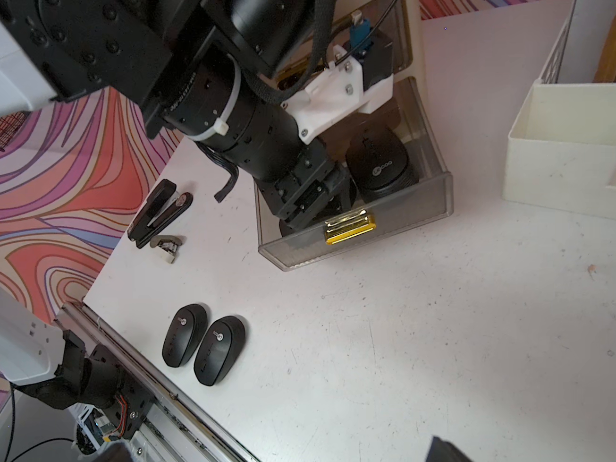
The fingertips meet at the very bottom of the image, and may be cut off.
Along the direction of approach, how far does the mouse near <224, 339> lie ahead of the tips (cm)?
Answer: 29.8 cm
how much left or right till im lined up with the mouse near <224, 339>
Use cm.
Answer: left: 8.5 cm
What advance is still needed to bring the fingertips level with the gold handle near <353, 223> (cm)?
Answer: 24.8 cm
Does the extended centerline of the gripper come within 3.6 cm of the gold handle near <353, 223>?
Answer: no
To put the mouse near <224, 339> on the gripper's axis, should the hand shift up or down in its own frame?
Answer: down
